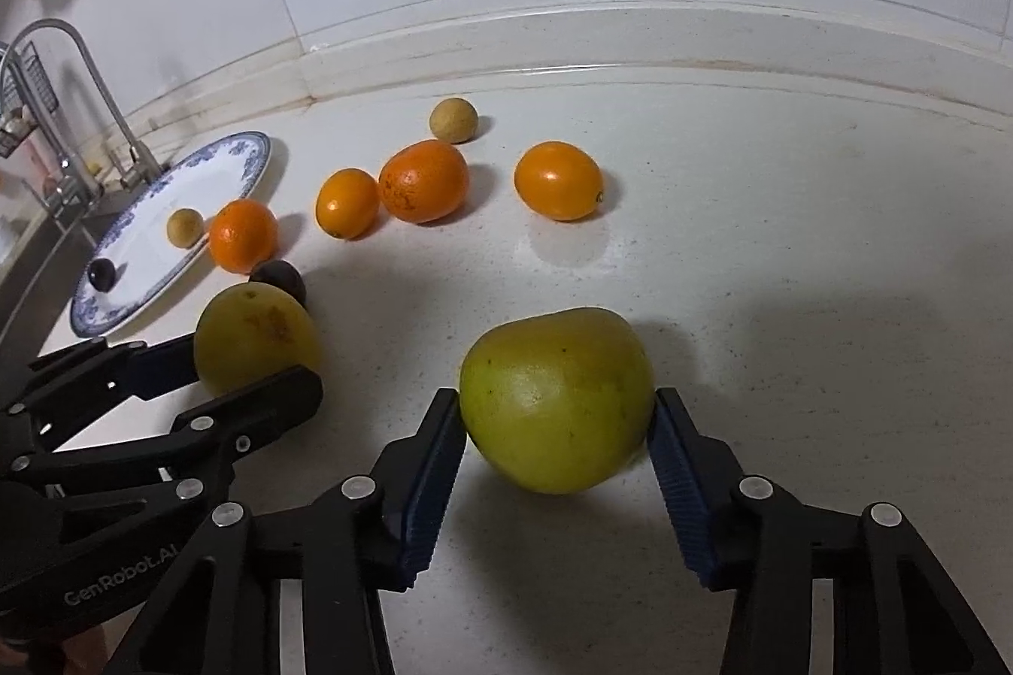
### If a person has spotted the yellow round fruit at (254, 332), is looking rightward in the picture the right advice for finding the pale round fruit at (455, 118)? Format: JSON
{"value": "yes"}

### Were the two exactly the same model, which would appear tinier in this gripper's view, the green apple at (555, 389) or the pale round fruit at (455, 118)? Format: JSON
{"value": "the pale round fruit"}

### To carry something from the small dark fruit at (279, 274) over to the green apple, which direction in the camera image does the arm travel, left or right? Format: JSON
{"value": "right"}

### Suppose the small dark fruit at (279, 274) is pushed on its right side, camera view. Does it slide toward the green apple? Format: JSON
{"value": "no"}

### For a person standing where the camera is and facing the same way, which hand, right or left, is farther from the yellow round fruit at (254, 332)? Format: JSON
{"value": "right"}

### If a sensor reports each object's distance from the lens in meters, which reading would be lower, the small dark fruit at (279, 274) or the green apple? Format: JSON
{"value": "the green apple"}

